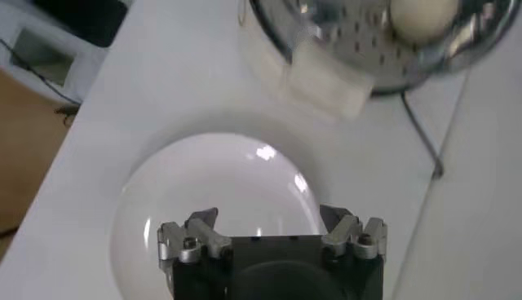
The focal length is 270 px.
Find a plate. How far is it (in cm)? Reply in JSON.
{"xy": [220, 187], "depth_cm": 42.4}
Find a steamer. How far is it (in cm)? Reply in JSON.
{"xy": [383, 49], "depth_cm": 32.6}
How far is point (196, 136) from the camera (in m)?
0.396
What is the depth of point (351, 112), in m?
0.266
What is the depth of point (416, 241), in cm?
48.4
